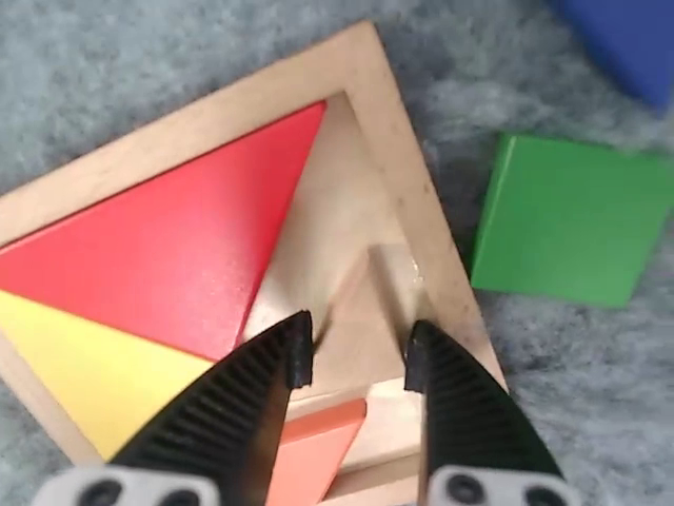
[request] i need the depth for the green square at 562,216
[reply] 3.8 inches.
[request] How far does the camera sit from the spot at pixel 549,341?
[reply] 4.8 inches.
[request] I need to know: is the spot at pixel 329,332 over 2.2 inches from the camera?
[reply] Yes.
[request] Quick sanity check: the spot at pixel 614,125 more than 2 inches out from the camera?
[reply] Yes.
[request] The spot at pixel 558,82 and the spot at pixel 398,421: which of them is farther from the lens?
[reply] The spot at pixel 398,421.
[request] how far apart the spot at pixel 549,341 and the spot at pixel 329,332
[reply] 2.2 inches.
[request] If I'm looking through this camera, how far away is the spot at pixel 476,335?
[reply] 4.5 inches.
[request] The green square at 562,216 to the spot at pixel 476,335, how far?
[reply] 1.3 inches.
